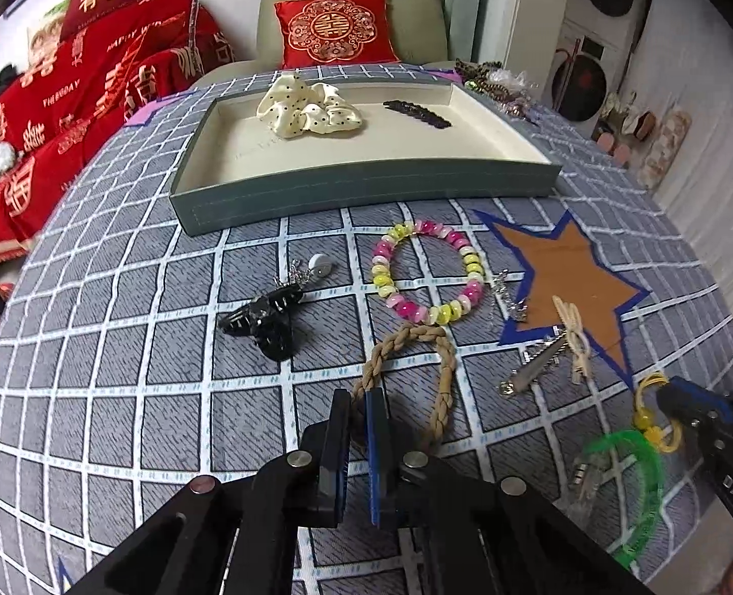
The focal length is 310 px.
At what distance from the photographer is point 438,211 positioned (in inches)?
8.03

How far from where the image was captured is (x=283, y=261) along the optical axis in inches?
6.77

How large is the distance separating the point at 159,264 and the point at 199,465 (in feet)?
0.422

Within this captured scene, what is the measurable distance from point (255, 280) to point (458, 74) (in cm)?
55.7

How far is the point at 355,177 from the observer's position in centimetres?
18.4

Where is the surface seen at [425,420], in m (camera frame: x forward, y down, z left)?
(0.124, 0.052, -0.025)

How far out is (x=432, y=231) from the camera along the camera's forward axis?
7.38 inches

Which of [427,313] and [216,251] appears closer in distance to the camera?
[427,313]

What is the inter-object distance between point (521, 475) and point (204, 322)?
0.171 metres

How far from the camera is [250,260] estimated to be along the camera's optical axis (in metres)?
0.173

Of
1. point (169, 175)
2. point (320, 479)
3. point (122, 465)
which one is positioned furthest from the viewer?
point (169, 175)

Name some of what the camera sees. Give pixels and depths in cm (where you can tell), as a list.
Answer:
- cream dotted scrunchie (306, 107): 24.5 cm
- silver clip (534, 369): 13.4 cm
- grey-green tray (356, 186): 18.9 cm
- pink-and-yellow bead bracelet (427, 272)
- black hair clip (417, 115): 29.7 cm
- beige clip (575, 336): 14.9 cm

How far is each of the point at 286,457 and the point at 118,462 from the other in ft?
0.351

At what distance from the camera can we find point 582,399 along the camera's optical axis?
0.430 ft

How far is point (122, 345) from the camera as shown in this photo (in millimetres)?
136

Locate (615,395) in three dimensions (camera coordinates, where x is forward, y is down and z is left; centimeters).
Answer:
(13.2, 5.3, -14.4)

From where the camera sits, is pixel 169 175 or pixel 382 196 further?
pixel 169 175

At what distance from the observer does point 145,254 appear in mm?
174
